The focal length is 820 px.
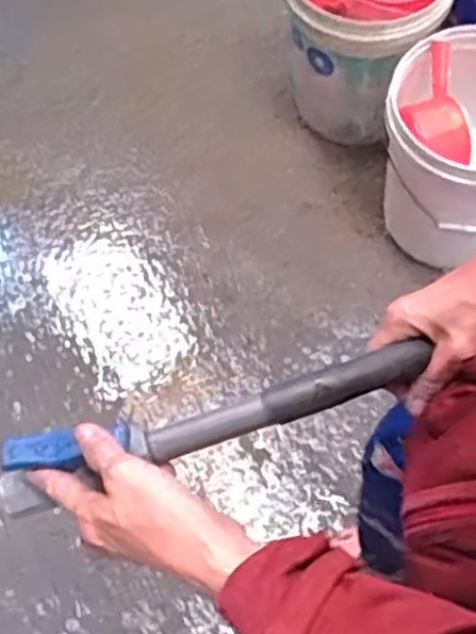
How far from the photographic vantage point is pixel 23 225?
1756 millimetres

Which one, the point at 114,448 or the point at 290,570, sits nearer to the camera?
the point at 290,570

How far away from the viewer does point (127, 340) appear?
1.60 metres

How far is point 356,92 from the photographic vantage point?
5.402 ft

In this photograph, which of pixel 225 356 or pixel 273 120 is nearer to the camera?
pixel 225 356

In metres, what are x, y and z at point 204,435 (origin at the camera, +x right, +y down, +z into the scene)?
(-0.021, 0.074, 0.516)

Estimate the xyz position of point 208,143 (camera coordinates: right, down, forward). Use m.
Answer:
(-0.066, -0.391, 1.882)

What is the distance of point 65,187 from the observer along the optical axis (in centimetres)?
181.4

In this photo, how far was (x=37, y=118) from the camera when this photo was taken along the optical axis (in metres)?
1.90

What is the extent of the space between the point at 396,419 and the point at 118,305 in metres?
1.05

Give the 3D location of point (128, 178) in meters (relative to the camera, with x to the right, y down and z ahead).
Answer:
(-0.238, -0.301, 1.826)

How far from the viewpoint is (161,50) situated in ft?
6.58

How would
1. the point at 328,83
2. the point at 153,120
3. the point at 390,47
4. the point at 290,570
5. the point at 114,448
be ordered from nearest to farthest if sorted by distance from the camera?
the point at 290,570 < the point at 114,448 < the point at 390,47 < the point at 328,83 < the point at 153,120

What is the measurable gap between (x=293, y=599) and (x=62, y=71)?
180.7cm

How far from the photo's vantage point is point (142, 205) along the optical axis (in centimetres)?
177.5

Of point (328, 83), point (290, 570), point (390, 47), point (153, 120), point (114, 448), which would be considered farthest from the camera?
point (153, 120)

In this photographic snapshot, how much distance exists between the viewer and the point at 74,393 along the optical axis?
1551 mm

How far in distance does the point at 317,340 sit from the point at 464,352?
1083 millimetres

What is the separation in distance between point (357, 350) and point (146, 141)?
0.70 meters

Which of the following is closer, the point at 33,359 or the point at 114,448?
the point at 114,448

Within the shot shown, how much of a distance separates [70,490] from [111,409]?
105.0 cm

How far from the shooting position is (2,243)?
172.7cm

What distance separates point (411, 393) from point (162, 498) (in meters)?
0.20
